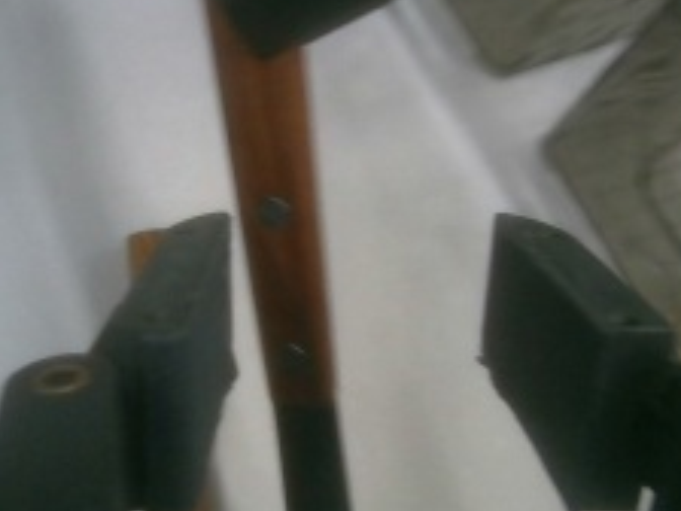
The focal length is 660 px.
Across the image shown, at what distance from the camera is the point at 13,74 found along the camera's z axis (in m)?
0.21

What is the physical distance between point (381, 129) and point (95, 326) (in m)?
0.12

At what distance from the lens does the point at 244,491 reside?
0.596 ft

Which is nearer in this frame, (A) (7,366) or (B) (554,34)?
(A) (7,366)

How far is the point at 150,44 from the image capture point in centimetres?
22.6

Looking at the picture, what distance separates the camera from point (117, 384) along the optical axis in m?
0.07

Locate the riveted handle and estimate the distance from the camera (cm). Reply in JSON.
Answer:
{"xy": [281, 232], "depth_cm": 10.3}

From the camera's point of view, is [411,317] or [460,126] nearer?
[411,317]

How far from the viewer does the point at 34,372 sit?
0.218 ft

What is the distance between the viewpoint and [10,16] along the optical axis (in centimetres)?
21.7

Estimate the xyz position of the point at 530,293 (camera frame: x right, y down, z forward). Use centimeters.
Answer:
(2.5, 0.5, 8.8)

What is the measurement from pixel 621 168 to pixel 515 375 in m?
0.14

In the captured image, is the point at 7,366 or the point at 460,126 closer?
the point at 7,366

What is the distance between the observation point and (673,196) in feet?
0.66

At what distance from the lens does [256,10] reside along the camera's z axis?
0.302 ft

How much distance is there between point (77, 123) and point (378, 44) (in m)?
0.12

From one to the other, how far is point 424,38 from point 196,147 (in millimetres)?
103

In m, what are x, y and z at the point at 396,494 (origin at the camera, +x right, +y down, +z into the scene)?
(0.015, 0.067, 0.191)
